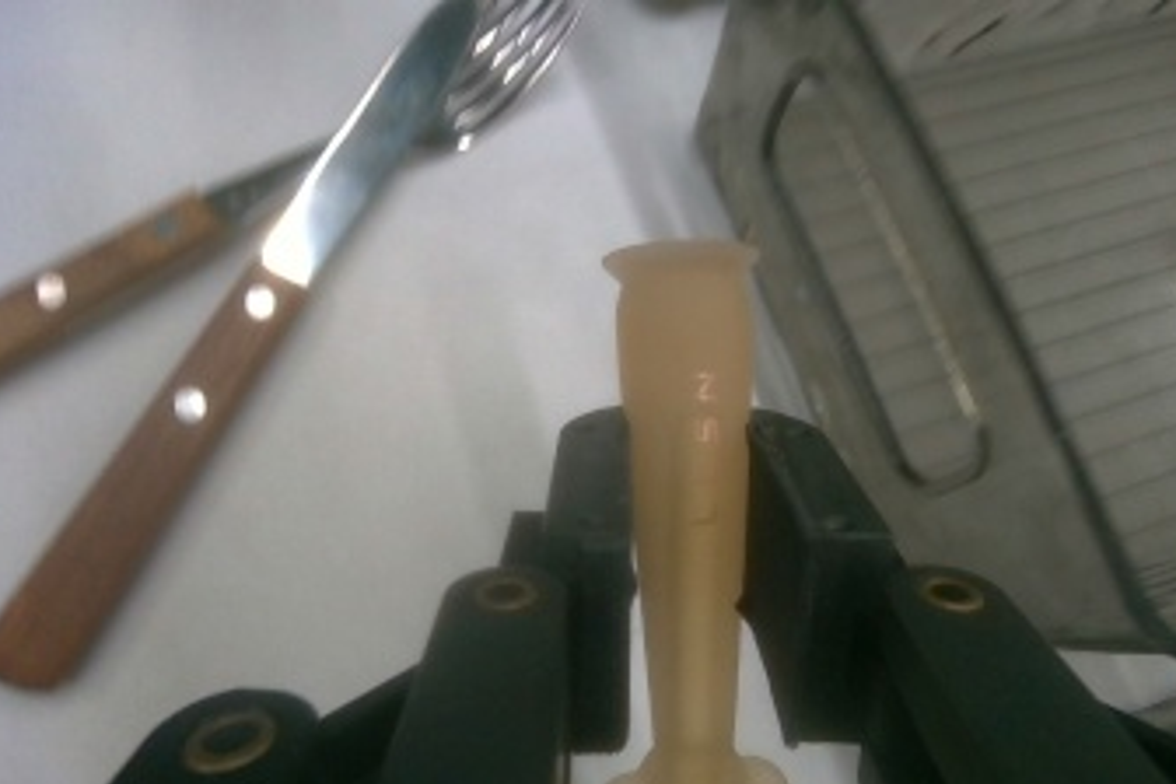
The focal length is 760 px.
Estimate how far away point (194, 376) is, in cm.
16.4
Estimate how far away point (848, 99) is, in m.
0.133
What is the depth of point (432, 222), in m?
0.193
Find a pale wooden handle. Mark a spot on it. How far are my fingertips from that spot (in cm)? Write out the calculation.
Where the fingertips would meet: pixel (678, 464), depth ≈ 11.2 cm
Pale wooden handle: pixel (33, 645), depth ≈ 14.5 cm
Ahead = object depth − fingertip depth = 14.5 − 11.2 = 3.3 cm
Right of the fingertips ≈ -12.1 cm
Down from the fingertips ≈ 3.7 cm
Straight-line distance = √(ahead² + right² + down²) = √(3.3² + (-12.1)² + 3.7²) = 13.1 cm
